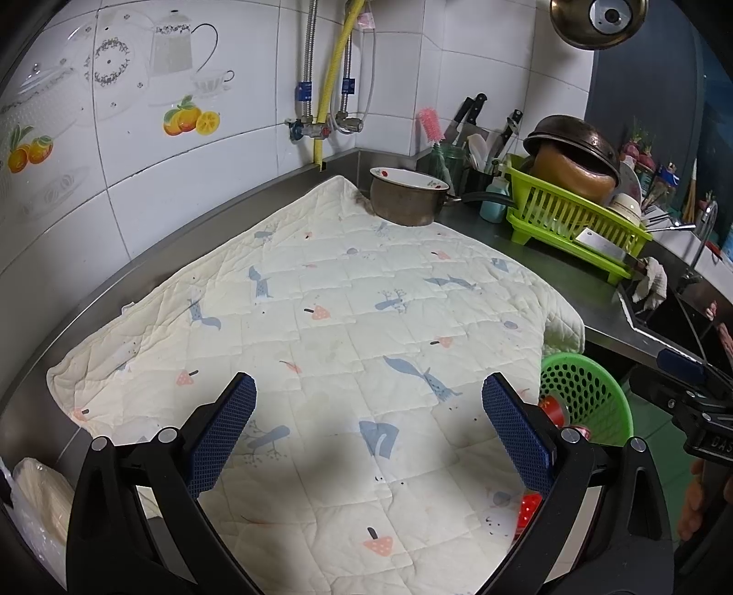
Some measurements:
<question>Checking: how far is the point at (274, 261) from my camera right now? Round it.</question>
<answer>19 in</answer>
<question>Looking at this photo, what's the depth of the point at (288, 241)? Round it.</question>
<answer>21 in</answer>
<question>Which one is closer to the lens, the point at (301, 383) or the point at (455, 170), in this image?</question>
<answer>The point at (301, 383)</answer>
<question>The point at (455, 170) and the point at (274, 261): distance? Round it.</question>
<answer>22 in</answer>
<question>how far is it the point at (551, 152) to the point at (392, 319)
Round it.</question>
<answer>21 in</answer>
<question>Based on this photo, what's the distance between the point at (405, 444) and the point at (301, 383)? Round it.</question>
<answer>5 in</answer>
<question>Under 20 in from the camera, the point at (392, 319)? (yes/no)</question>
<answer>Yes</answer>
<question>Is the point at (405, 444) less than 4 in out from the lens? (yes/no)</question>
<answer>No</answer>
